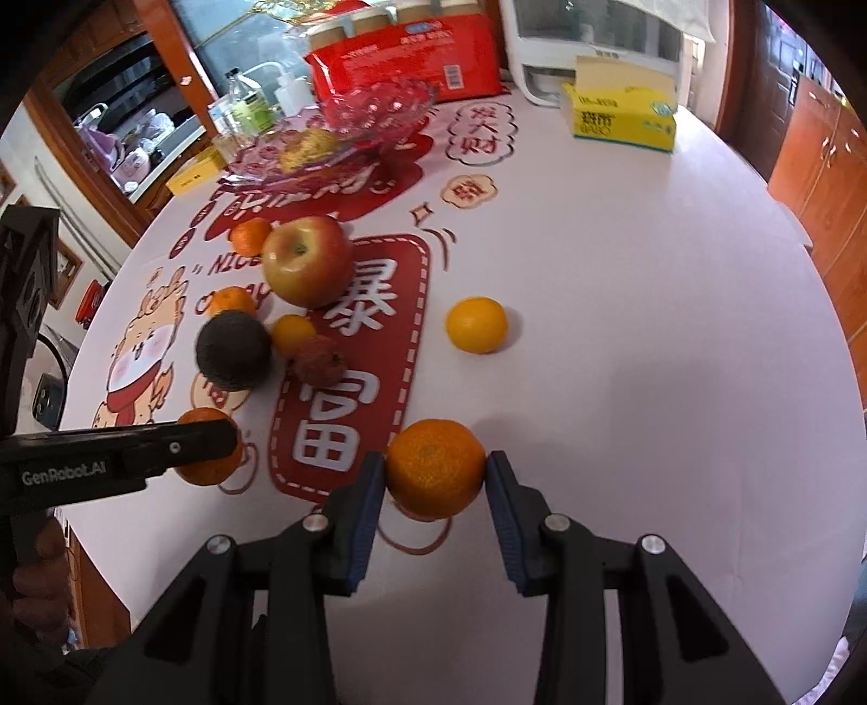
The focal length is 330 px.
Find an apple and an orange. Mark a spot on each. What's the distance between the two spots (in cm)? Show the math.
Apple: at (308, 265), depth ~ 19.6 cm
Orange: at (434, 461), depth ~ 10.8 cm
Offset in the image plane ~ 12.9 cm
Depth offset = 19.6 - 10.8 = 8.8 cm
Total distance = sqrt(offset in the image plane**2 + depth offset**2) = sqrt(12.9**2 + 8.8**2) = 15.6 cm
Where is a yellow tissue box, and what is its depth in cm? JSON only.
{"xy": [648, 126], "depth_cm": 23.8}
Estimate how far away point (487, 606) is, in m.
0.14
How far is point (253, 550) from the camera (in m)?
0.07
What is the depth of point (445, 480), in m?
0.11
